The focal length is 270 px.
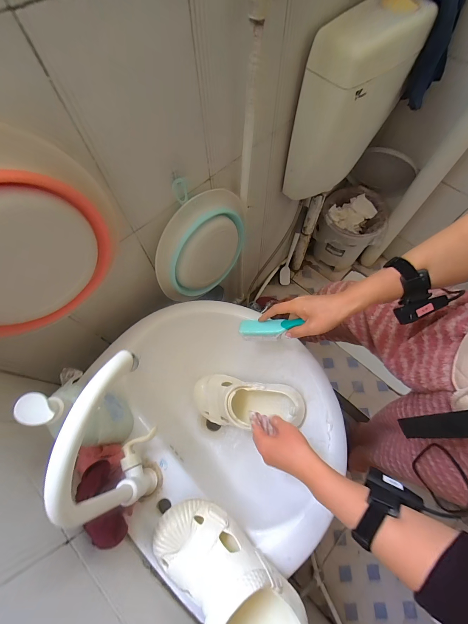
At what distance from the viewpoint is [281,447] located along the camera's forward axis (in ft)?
1.353

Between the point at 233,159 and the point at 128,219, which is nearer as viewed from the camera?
the point at 128,219

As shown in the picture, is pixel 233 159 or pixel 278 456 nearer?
pixel 278 456

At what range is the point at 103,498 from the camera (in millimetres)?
335

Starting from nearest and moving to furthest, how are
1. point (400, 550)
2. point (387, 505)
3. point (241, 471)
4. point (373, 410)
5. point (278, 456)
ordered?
1. point (400, 550)
2. point (387, 505)
3. point (278, 456)
4. point (241, 471)
5. point (373, 410)

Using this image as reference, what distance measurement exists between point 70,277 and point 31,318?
0.082 m

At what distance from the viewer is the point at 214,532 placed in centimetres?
39.2

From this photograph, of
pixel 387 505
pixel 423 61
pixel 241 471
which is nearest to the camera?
pixel 387 505

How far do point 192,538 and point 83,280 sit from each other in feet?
1.401

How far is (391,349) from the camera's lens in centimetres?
55.1

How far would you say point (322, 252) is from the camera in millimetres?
1222

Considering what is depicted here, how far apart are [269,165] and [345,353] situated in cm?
78.7

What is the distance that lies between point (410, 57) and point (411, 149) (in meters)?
0.327

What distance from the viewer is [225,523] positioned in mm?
408

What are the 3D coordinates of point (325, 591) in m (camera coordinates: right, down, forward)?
(0.306, 0.936, 0.884)

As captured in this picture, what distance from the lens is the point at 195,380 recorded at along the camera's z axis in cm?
64.3

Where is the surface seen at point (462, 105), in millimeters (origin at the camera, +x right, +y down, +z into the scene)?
(622, -560, 725)

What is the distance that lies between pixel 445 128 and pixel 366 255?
1.813ft

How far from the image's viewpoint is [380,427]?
71.5 centimetres

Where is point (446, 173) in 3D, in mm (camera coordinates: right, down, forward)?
(716, -467, 896)

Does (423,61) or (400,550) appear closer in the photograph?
(400,550)

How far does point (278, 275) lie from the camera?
1281 mm

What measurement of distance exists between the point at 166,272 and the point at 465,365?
1.859ft
